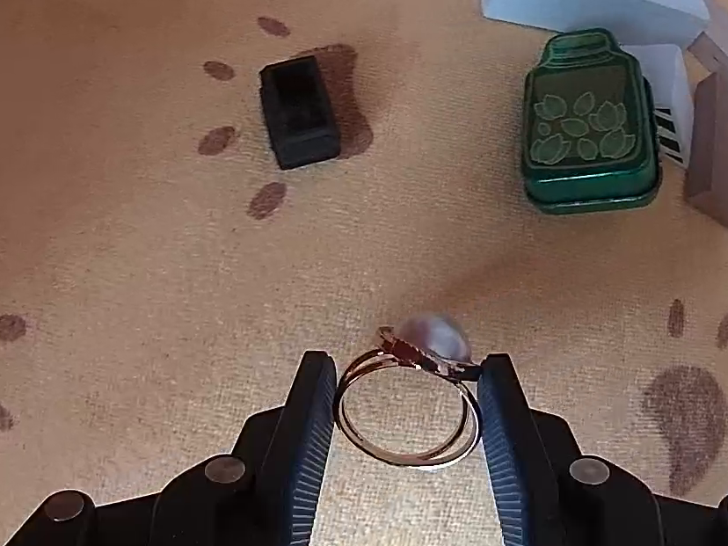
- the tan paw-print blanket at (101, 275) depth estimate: 5.7in
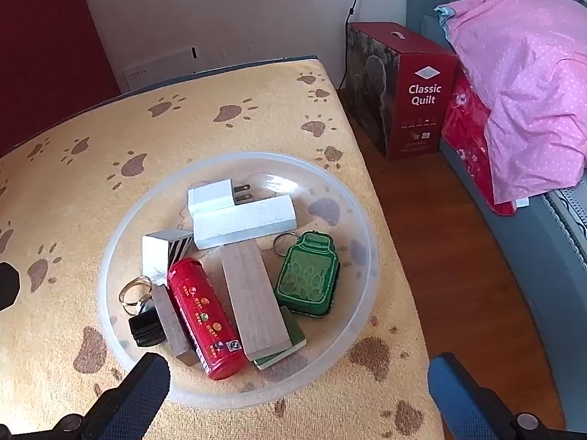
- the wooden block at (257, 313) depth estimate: 8.0in
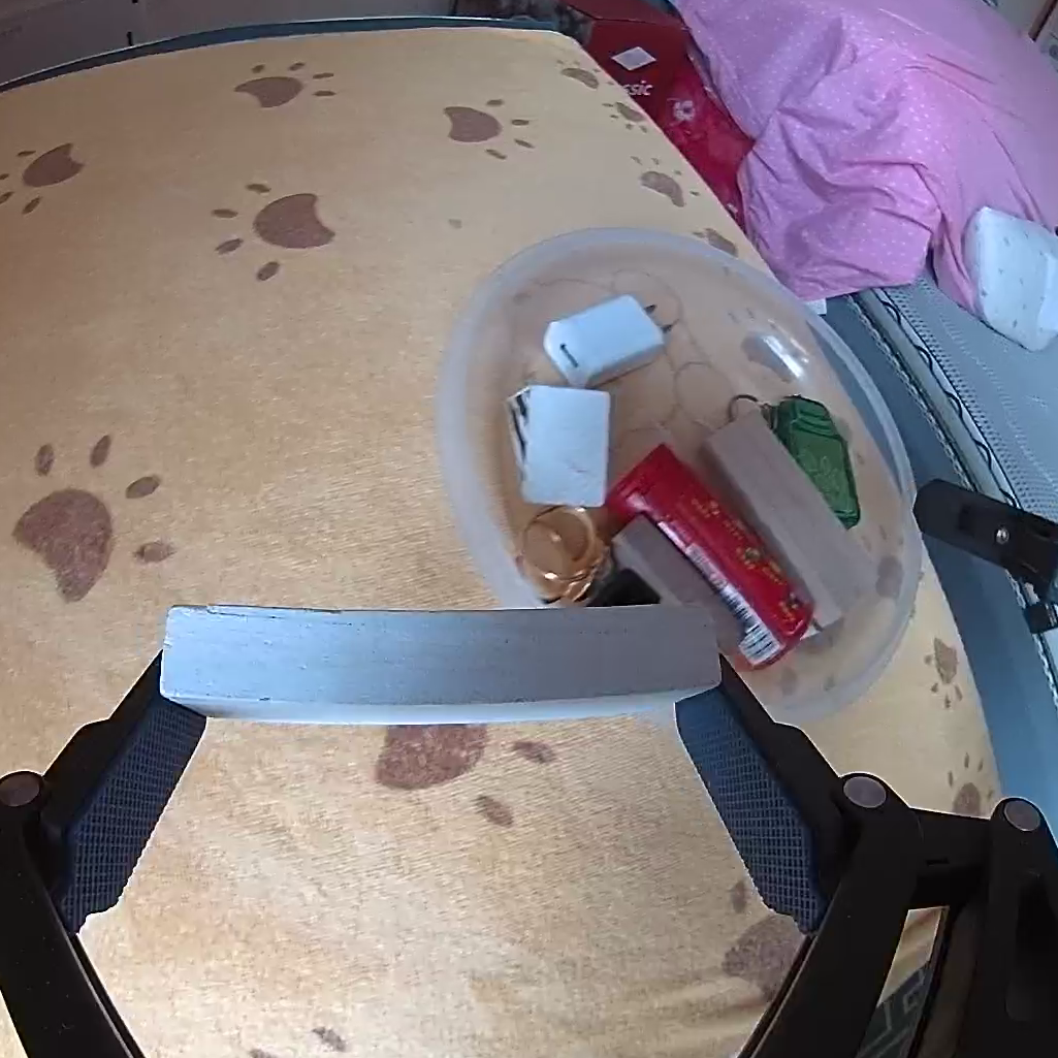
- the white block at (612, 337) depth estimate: 10.1in
